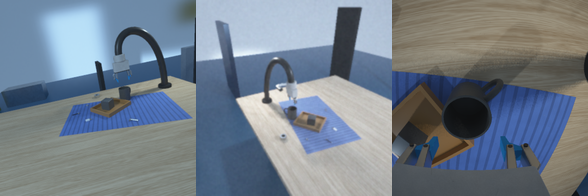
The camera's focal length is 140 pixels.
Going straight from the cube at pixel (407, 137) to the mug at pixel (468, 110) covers 13 centimeters.
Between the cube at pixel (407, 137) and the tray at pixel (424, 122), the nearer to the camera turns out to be the cube.
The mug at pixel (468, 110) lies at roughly 26 centimeters from the camera.
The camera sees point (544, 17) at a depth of 22 centimeters.
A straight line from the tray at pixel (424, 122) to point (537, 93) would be 24 centimeters long.
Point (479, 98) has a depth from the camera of 17 centimeters.
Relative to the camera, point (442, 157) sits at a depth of 28 centimeters.
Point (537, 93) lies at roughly 27 centimeters from the camera.
